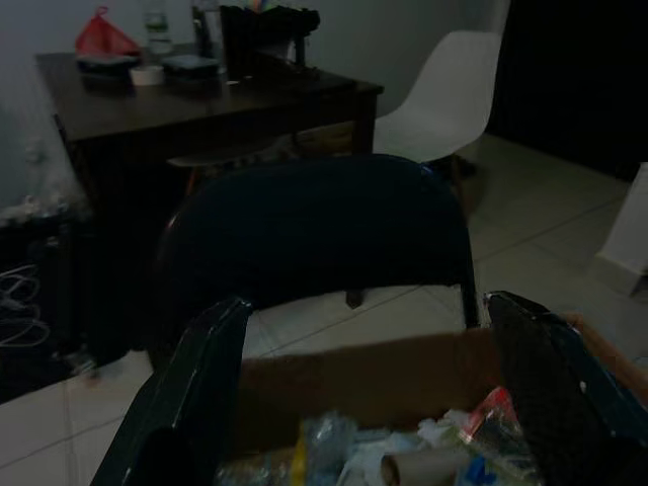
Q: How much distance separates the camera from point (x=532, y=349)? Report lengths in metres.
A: 0.087 m
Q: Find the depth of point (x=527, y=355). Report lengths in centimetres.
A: 9.0 cm
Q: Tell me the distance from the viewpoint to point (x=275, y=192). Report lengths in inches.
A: 20.1 in
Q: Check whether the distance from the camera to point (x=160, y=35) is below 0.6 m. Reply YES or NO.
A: NO
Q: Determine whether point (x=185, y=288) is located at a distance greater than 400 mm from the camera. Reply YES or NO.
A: YES
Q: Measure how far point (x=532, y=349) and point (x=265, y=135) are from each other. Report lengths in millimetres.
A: 852 mm
